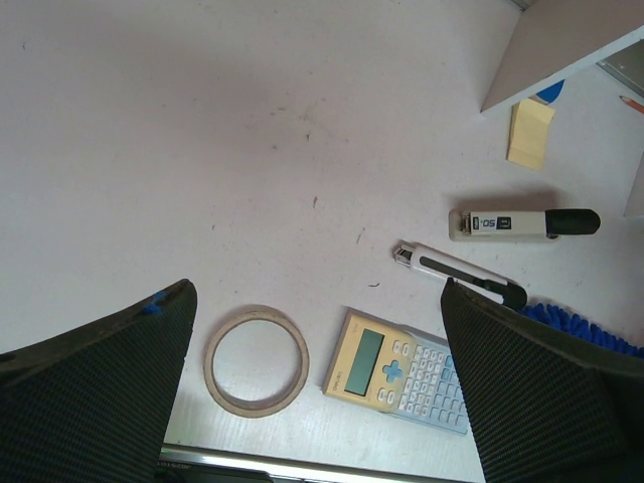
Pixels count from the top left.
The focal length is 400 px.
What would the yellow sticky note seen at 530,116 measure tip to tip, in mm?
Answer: It measures roughly 74 millimetres.
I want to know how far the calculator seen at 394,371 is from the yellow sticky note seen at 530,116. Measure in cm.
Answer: I get 32.9 centimetres.
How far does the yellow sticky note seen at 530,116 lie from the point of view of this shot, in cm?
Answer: Somewhere near 45.4 centimetres.
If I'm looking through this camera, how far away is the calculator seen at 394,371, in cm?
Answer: It's 37.5 centimetres away.
